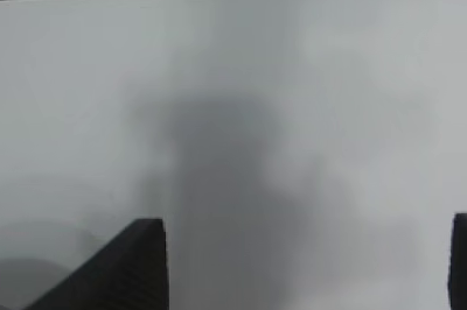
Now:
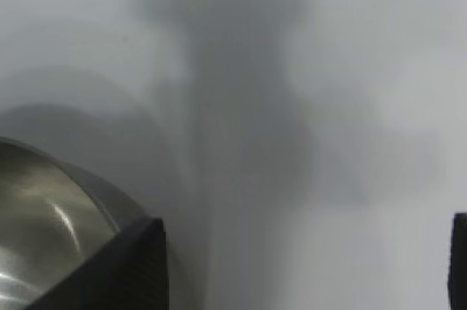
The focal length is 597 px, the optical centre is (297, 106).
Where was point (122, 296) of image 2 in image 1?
on the gripper
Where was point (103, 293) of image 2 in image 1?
on the gripper
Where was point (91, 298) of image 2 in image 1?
on the gripper
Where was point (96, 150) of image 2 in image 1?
hidden
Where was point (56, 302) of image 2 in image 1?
on the gripper
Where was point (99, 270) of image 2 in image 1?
on the gripper
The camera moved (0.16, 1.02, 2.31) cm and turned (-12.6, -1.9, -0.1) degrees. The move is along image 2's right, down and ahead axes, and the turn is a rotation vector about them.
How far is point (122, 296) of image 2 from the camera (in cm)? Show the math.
Same point in image 1: it moves with the camera, so can't triangulate
Estimated depth ≈ 9.5 cm
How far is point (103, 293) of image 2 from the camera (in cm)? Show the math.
Same point in image 1: it moves with the camera, so can't triangulate
Estimated depth ≈ 8.9 cm
